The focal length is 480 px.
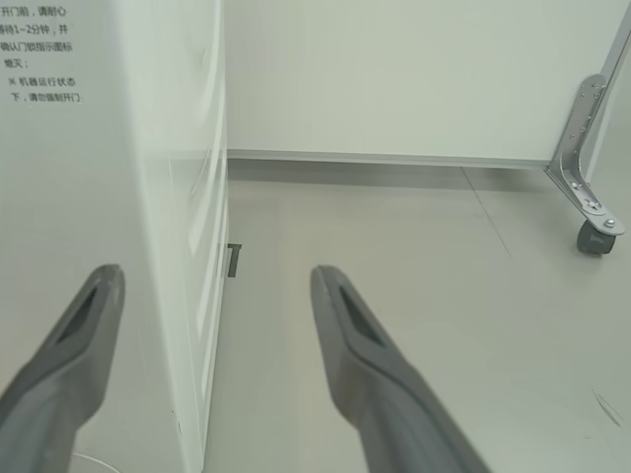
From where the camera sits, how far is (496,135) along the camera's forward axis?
2.887ft

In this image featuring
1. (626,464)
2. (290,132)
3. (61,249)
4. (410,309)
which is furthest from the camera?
(290,132)

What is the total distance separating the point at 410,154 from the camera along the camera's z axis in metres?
0.894

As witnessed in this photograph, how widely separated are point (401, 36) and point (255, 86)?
23.0 cm

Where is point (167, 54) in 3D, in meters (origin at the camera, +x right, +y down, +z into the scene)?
(-0.073, -0.092, 0.229)

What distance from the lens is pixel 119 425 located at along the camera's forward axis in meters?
0.311

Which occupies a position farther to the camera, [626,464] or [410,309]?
[410,309]

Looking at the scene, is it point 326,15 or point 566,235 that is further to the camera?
point 566,235

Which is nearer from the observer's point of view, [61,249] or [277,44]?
[61,249]

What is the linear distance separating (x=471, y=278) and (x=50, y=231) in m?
0.659

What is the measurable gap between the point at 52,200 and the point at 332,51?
2.121ft

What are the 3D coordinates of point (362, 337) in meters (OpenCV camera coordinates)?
(0.008, 0.017, 0.088)

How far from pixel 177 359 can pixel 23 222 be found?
0.135m

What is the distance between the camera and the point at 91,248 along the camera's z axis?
8.38 inches

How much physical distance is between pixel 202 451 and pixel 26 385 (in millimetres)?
416

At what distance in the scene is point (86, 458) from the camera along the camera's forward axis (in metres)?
0.335

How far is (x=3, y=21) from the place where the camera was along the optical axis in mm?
147

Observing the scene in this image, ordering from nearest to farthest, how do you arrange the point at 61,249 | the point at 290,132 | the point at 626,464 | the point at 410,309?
the point at 61,249
the point at 626,464
the point at 410,309
the point at 290,132

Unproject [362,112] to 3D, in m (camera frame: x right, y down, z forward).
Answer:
(0.074, -0.207, 0.834)

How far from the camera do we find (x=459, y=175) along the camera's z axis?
1003 millimetres

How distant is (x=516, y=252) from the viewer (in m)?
0.828

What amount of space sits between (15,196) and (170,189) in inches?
3.17

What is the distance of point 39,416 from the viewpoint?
58 mm
